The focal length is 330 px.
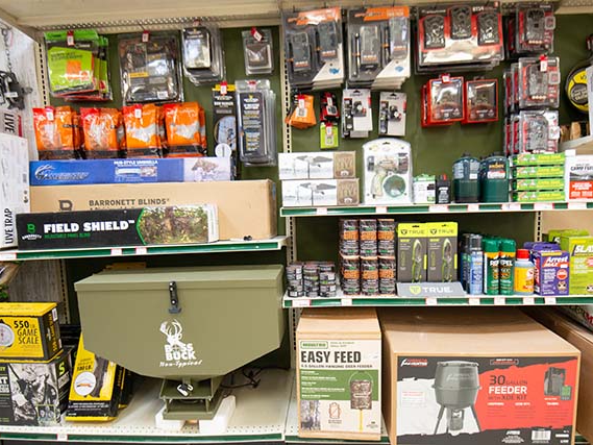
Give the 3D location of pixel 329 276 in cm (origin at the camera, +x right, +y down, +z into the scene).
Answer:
(16, 26, 156)

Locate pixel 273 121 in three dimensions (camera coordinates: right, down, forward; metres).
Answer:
(-0.13, -0.58, 1.87)

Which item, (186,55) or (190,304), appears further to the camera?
(186,55)

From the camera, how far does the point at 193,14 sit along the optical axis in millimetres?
1876

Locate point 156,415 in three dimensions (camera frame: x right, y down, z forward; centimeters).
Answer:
(-68, 95, 163)

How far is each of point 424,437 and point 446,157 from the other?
1.46 meters

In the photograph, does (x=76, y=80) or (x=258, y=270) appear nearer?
(x=258, y=270)

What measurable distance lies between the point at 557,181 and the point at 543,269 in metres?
0.40

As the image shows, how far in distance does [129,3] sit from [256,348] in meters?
1.93

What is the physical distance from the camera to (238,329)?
1488mm

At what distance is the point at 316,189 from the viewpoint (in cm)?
154

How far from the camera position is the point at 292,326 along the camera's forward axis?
2095mm

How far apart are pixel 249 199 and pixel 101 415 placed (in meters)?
1.28

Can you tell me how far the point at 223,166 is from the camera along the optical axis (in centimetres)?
170

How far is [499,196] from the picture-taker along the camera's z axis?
1465mm

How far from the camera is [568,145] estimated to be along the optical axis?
169cm

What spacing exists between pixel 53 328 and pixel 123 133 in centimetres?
108

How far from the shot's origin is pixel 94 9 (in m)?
1.89

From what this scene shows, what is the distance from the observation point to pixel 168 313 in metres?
1.51

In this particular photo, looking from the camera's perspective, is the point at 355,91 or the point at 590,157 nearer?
the point at 590,157

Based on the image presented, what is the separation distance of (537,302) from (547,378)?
317mm
